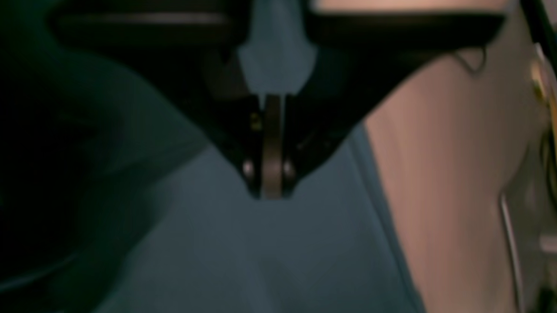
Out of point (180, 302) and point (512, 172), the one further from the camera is point (512, 172).
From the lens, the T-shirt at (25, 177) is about 14 centimetres away.
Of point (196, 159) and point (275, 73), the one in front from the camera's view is point (196, 159).
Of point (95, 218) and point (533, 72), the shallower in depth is point (95, 218).
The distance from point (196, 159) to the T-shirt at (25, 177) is 9 centimetres.
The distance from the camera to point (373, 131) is 32 centimetres.
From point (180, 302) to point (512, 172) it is 69 centimetres.
